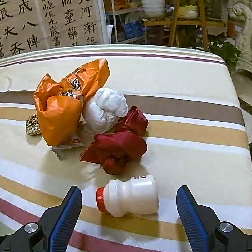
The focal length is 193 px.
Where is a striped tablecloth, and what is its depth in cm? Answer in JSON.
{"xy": [4, 134], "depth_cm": 20.1}
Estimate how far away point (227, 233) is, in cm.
7.0
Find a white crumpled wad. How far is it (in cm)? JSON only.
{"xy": [105, 112], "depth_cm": 16.6}
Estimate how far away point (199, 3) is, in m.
0.886
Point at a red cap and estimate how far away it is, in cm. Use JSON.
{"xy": [101, 199], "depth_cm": 12.0}
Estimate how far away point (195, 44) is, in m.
1.154
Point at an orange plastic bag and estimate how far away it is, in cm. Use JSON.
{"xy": [63, 102], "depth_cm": 14.0}
